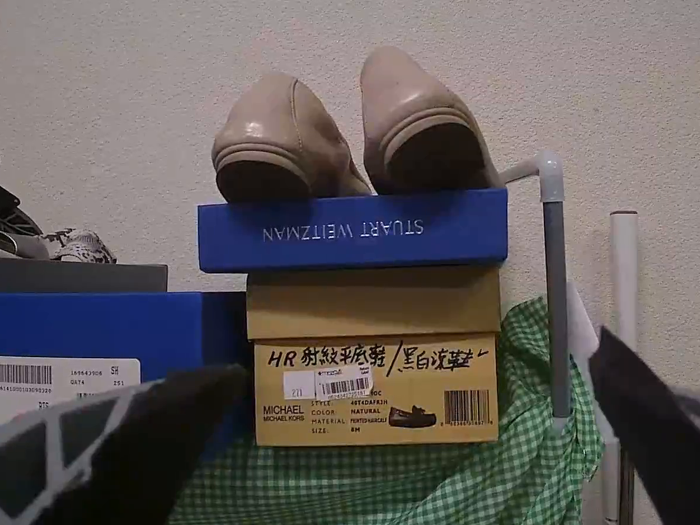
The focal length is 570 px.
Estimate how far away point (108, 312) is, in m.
0.288
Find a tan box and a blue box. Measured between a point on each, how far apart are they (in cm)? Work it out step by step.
Tan box: at (382, 355), depth ≈ 32.5 cm
Blue box: at (449, 224), depth ≈ 29.0 cm
Gap across the image ≈ 8.3 cm
Depth gap = 32.5 − 29.0 = 3.5 cm
Total distance = √(gap across the image² + depth gap²) = √(8.3² + 3.5²) = 9.0 cm
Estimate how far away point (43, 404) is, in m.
0.285
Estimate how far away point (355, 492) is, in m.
0.349
